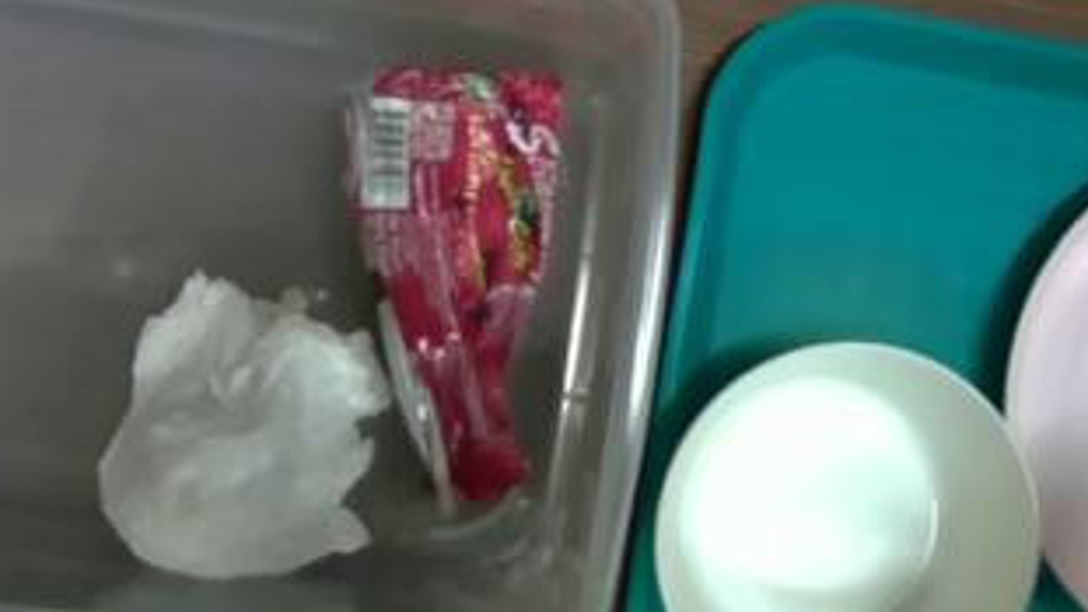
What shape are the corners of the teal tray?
The visible corner of the teal tray is rounded.
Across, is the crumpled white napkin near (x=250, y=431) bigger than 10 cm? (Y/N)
N.
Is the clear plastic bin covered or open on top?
Open on top
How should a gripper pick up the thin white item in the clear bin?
Pinch a raised fold gently, since it looks thin and could tear.
